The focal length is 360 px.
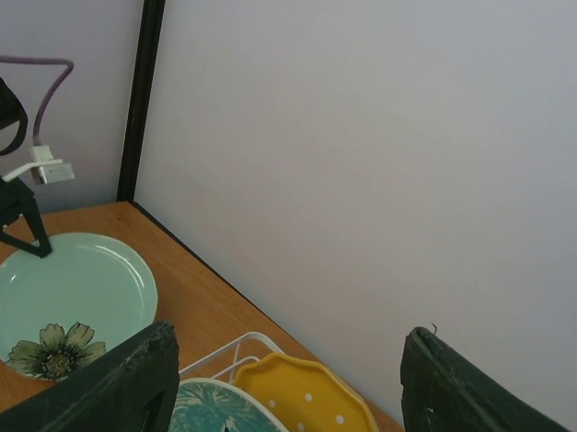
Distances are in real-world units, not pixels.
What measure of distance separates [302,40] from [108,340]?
50.4 cm

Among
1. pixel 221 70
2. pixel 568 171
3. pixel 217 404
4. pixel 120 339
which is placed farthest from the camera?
pixel 221 70

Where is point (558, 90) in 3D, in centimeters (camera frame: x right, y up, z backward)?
(28.5, 13.3, -37.5)

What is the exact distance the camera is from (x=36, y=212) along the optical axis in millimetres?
460

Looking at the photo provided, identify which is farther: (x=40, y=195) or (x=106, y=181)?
(x=106, y=181)

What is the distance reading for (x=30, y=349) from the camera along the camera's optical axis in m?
0.419

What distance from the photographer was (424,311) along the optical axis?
504 millimetres

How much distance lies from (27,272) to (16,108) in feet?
0.678

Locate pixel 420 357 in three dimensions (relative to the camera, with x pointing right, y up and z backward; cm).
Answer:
(3.1, -3.3, -8.4)

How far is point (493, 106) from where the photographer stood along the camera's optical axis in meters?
0.413

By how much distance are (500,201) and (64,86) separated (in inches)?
30.03

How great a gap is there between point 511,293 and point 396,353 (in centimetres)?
18.9

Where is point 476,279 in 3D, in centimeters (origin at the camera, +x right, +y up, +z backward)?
(24.0, -8.2, -45.7)

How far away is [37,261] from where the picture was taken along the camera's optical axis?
0.470 m

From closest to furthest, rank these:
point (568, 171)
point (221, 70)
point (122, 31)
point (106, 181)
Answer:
1. point (568, 171)
2. point (221, 70)
3. point (122, 31)
4. point (106, 181)

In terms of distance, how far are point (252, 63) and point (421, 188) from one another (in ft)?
1.144

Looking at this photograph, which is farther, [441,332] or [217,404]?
[441,332]

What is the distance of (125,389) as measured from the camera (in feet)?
0.222

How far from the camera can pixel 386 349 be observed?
549 millimetres

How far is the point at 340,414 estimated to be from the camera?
33.2cm

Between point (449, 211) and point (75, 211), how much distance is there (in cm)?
71.2

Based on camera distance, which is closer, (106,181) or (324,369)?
(324,369)

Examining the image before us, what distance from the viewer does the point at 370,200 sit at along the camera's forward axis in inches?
20.65
